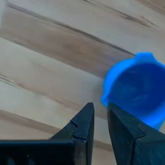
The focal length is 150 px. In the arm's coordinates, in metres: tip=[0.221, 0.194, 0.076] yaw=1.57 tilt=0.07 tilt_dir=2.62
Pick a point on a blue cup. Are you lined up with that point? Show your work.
Blue cup: pixel (142, 91)
Where the gripper would land: (93, 77)
Error right in the image ≈ 0.064 m
Error up in the image ≈ -0.019 m
Image right, in the arm's axes = (cos(yaw), sin(yaw)) = (cos(1.57), sin(1.57)) = (0.001, 1.000)
Image up, in the arm's axes = (-sin(yaw), cos(yaw)) = (-1.000, 0.001)
Move = error right * image right + error up * image up = 0.064 * (0.001, 1.000) + (-0.019) * (-1.000, 0.001) = (0.019, 0.064) m
Target = tip + move = (0.221, 0.194) + (0.019, 0.064) = (0.240, 0.258) m
Length of the move = sqrt(0.019^2 + 0.064^2) = 0.067 m
Lined up (within 0.02 m)? 0.067 >= 0.02, so no
